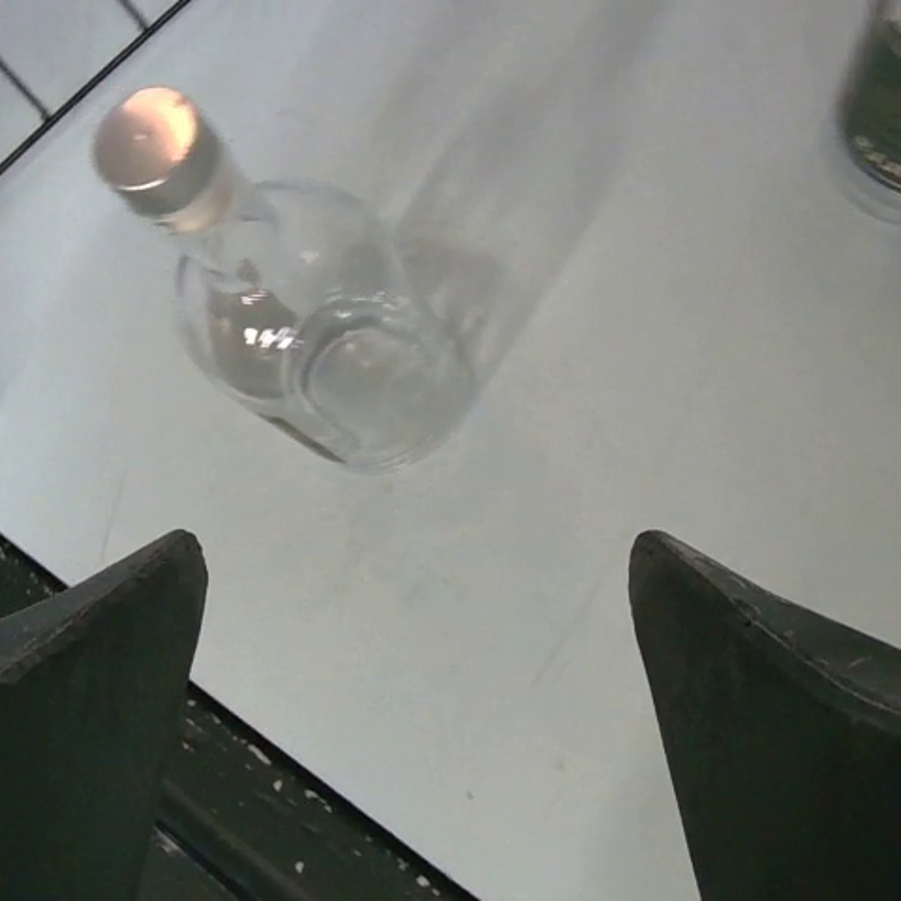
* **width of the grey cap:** 0.034 metres
